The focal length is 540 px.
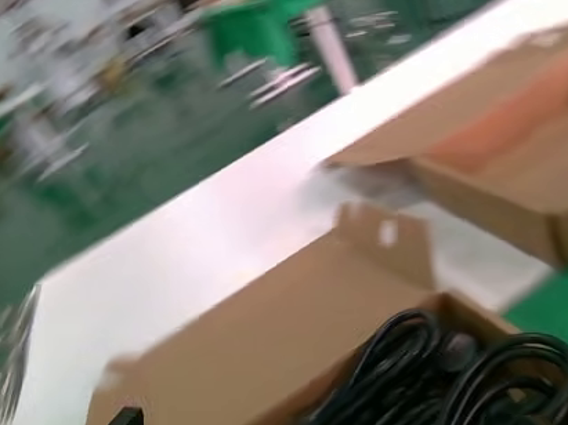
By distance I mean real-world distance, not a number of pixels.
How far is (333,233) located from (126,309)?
28.1cm

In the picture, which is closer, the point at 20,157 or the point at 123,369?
the point at 123,369

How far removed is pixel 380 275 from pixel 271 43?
286.4 cm

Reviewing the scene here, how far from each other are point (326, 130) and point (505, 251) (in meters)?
0.46

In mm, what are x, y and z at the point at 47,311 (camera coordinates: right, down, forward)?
(-336, 141, 782)

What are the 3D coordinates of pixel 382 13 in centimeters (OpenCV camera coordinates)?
(87.6, -177.9, 479.2)

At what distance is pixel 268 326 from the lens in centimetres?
47.2

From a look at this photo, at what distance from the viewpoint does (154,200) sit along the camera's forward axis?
3.65 metres

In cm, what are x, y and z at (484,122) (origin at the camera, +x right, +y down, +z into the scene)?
(20.7, -9.3, 55.0)

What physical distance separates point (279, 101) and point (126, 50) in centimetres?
286.6

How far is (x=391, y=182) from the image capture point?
0.63m

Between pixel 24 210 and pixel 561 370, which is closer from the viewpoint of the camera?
pixel 561 370

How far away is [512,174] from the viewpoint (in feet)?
1.70

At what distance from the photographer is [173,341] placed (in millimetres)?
538

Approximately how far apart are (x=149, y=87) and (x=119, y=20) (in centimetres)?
84.0

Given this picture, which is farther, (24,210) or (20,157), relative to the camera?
(20,157)

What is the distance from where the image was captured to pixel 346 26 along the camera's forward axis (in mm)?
4925

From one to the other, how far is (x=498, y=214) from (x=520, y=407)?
0.651ft

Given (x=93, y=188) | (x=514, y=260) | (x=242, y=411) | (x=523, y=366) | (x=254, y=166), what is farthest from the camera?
(x=93, y=188)

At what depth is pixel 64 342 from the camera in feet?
2.23

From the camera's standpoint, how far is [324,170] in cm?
74.1

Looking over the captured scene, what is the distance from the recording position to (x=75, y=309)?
741 mm

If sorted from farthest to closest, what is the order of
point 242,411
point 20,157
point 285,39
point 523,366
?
1. point 20,157
2. point 285,39
3. point 242,411
4. point 523,366
